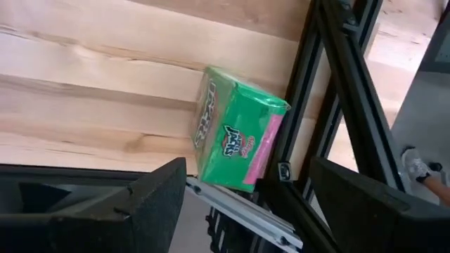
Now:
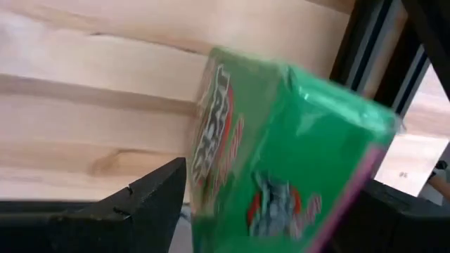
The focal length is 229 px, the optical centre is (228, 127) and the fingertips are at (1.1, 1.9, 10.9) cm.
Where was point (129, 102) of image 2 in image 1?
[153, 103]
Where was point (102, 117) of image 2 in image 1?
[134, 112]
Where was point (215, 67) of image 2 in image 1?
[208, 79]
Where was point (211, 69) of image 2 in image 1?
[205, 81]
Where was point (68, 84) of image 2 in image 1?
[115, 91]
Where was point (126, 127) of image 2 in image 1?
[150, 119]
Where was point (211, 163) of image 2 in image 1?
[207, 131]
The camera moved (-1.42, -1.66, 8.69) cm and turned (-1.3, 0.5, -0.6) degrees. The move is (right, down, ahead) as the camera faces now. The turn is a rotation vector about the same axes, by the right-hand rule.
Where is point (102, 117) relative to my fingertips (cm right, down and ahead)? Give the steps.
In image 1: (134, 112)
Lens distortion: small
Without the rotation = (134, 112) rotated by (1.3, -0.5, 0.6) degrees = (132, 106)
Parallax in x = 132 - 102 = 30 px
Pixels from centre = 132 - 228 = -96 px
Depth = (focal length · move right - pixels from centre · move ahead) / parallax = (229 · (-1.42) - (-96) · 8.69) / 30 = (-325.18 - (-834.24)) / 30 = 509.06 / 30 = 17.0 cm
Right of the camera ≈ -9.5 cm
Down from the camera ≈ -0.8 cm
Offset = (right, down, depth) - fingertips = (-9.5, -0.8, 17.0) - (1.1, 1.9, 10.9) = (-10.6, -2.7, 6.1) cm
Between the fingers? no
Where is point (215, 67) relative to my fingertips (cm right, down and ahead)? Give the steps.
In image 1: (208, 79)
Lens distortion: small
Without the rotation = (208, 79) rotated by (1.3, -0.5, 0.6) degrees = (206, 73)
Parallax in x = 206 - 215 = -9 px, too small to triangulate
Depth ≈ 14.0 cm
Right of the camera = (x - centre x) · depth / focal length = (215 - 228) · 14.0 / 229 = -0.8 cm
Down from the camera = (y - centre y) · depth / focal length = (67 - 127) · 14.0 / 229 = -3.7 cm
Offset = (right, down, depth) - fingertips = (-0.8, -3.7, 14.0) - (1.1, 1.9, 10.9) = (-1.9, -5.6, 3.1) cm
Between the fingers? no
